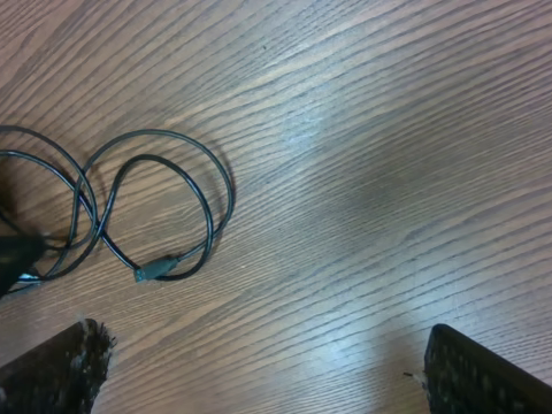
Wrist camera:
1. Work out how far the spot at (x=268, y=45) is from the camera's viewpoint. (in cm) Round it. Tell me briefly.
Maybe 28 centimetres.
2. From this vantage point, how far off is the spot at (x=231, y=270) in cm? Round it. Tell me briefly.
Approximately 34 centimetres.
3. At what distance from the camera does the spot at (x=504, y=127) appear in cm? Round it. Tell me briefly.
Depth: 27 centimetres.
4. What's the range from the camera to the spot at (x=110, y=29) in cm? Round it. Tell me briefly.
Looks like 30 centimetres.
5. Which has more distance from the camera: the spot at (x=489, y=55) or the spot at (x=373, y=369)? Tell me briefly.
the spot at (x=373, y=369)
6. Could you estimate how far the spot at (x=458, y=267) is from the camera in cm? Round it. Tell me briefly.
Approximately 30 centimetres.
